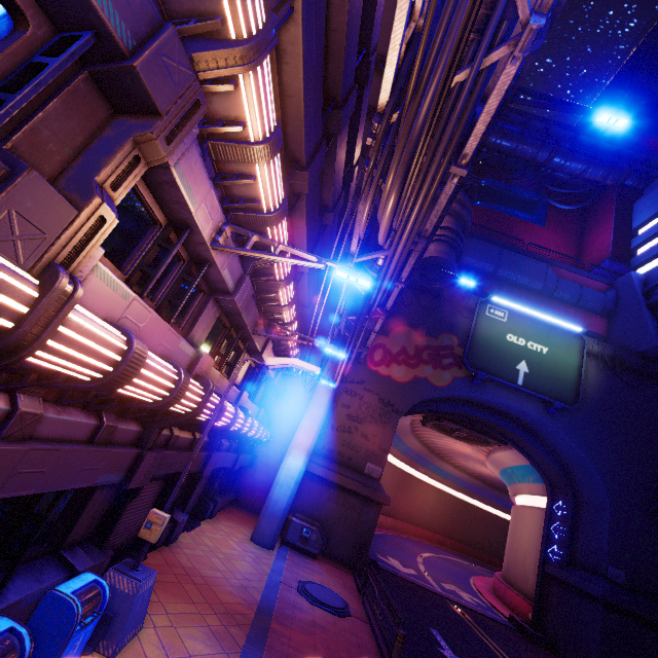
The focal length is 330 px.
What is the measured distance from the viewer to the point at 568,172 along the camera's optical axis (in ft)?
126

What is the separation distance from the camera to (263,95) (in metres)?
5.31

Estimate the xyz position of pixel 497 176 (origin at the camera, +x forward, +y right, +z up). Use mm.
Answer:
(42844, 21890, 19882)

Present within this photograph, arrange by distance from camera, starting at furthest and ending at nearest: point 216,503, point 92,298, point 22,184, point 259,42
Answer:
point 216,503 > point 259,42 > point 92,298 > point 22,184

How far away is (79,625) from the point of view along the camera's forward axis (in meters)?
4.84

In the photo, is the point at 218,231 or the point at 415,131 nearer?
the point at 415,131

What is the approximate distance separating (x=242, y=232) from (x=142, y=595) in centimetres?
730

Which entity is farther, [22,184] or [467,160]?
[467,160]

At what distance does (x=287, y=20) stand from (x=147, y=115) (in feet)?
16.2

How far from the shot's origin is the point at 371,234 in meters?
11.3

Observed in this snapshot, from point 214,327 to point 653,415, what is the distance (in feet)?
91.9

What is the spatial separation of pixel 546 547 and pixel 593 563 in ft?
12.7

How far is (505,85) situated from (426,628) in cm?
1874

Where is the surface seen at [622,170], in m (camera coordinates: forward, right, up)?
(36.28, 32.37, 17.52)

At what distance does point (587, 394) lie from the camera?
2192 cm

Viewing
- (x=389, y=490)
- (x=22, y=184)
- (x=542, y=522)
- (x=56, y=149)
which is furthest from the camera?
(x=389, y=490)

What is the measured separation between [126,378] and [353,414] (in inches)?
681

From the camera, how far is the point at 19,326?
2.90 m

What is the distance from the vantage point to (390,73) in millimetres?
5984

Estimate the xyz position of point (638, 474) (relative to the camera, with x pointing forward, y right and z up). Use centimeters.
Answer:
(2023, 1906, -895)

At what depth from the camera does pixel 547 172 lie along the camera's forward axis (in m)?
40.3

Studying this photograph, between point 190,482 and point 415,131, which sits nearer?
point 415,131

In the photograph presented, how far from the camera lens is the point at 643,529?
19.1m
